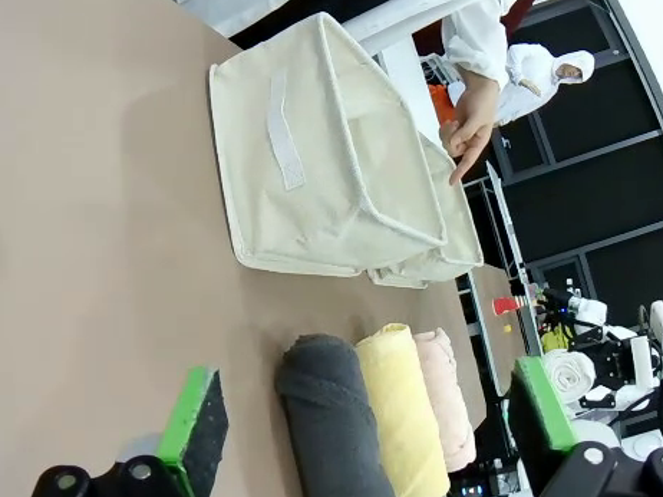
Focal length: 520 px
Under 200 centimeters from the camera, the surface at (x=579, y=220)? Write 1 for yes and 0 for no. 0
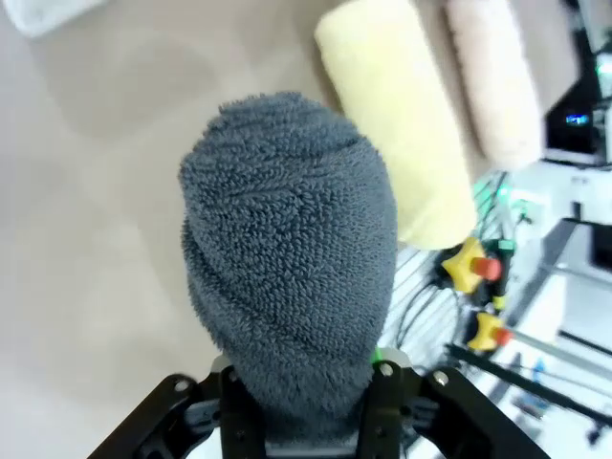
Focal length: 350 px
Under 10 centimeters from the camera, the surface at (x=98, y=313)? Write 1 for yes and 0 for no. 0
